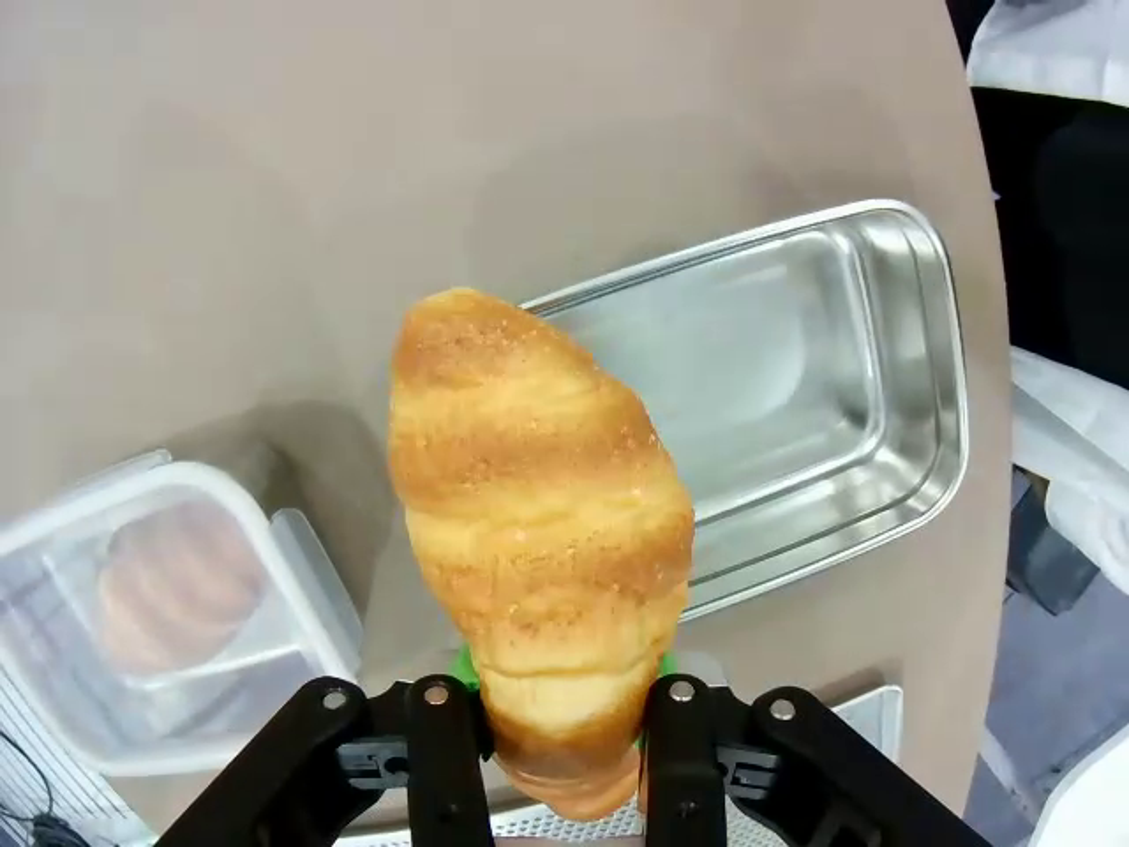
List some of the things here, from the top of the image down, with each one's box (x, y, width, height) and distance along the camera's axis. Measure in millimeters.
silver metal tray: [526, 201, 441, 417]; 255 mm
clear plastic container: [0, 452, 362, 324]; 235 mm

